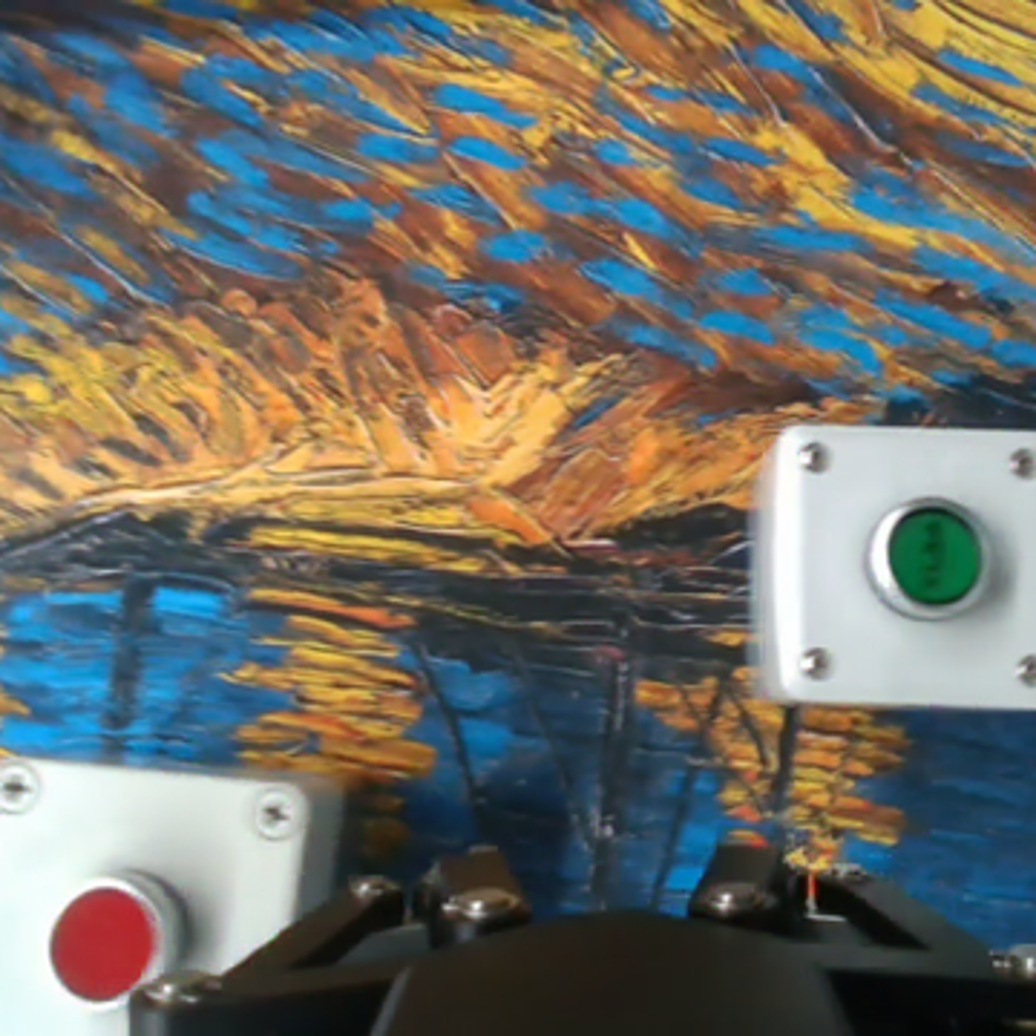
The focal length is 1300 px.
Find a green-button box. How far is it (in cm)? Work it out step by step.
Location: (907, 565)
Opposite edges: (935, 505), (935, 605)
Apparent size = 605 − 505 = 100 px
Actual size ≈ 2.4 cm
Distance = focal length × actual size ÷ apparent size = 1300 × 2.4 ÷ 100 = 31.2 cm
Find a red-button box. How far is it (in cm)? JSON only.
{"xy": [139, 905], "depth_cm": 28.4}
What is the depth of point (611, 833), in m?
0.382
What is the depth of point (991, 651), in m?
0.321
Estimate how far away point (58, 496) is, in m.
0.395
